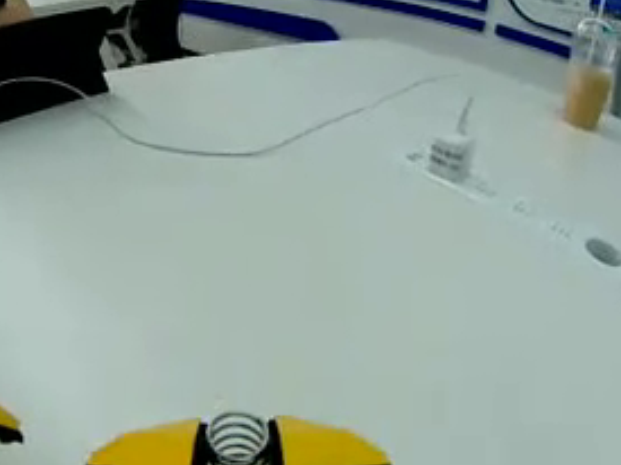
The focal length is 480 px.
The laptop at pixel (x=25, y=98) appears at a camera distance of 487 mm.
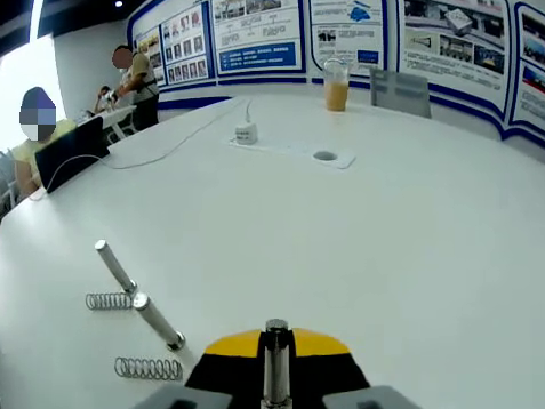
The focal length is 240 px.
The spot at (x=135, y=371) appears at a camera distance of 121 mm.
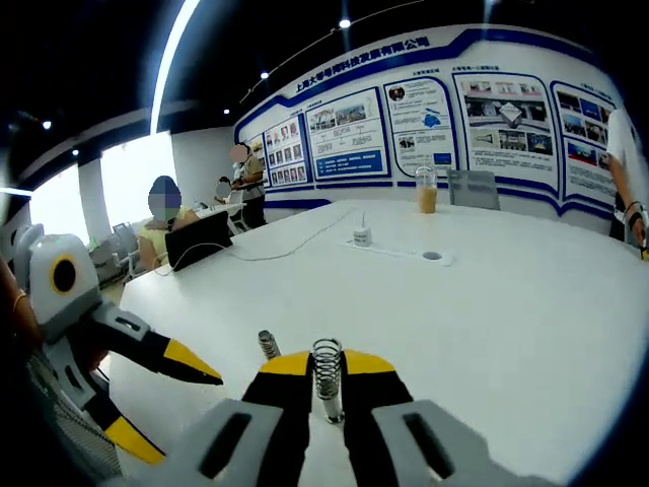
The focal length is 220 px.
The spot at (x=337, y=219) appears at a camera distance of 790 mm.
